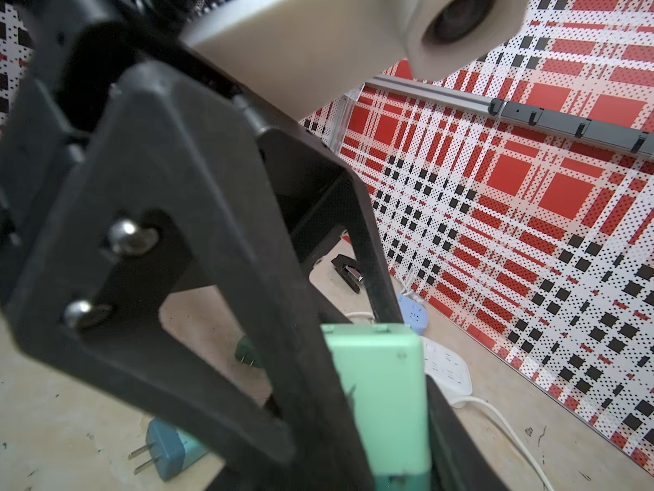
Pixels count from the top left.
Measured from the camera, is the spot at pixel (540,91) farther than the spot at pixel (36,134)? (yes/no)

yes

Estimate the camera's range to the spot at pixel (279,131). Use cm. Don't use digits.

eight centimetres

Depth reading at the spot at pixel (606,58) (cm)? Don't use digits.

forty-six centimetres

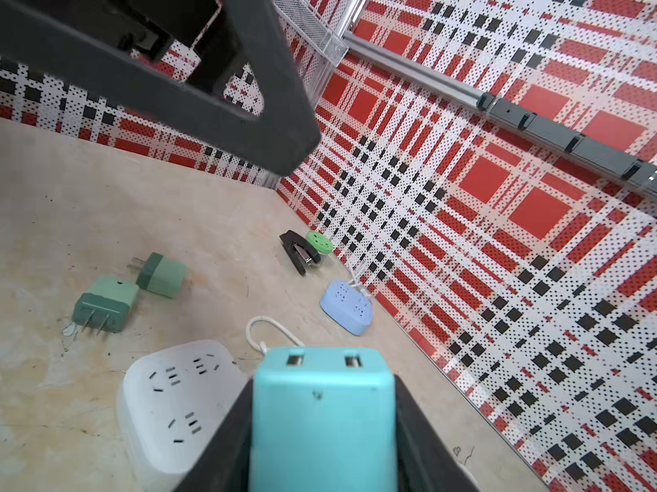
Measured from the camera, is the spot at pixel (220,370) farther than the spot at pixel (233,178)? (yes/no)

no

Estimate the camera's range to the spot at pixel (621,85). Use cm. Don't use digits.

forty-seven centimetres

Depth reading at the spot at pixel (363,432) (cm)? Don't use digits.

seven centimetres

